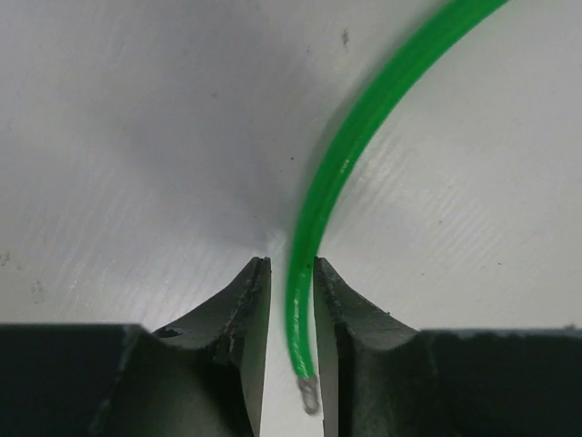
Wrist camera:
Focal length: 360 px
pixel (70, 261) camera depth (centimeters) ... 15.4
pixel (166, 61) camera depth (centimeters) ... 12.4
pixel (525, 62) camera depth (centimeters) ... 13.5
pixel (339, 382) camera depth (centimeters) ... 6.6
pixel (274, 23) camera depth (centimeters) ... 12.2
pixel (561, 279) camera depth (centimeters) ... 18.5
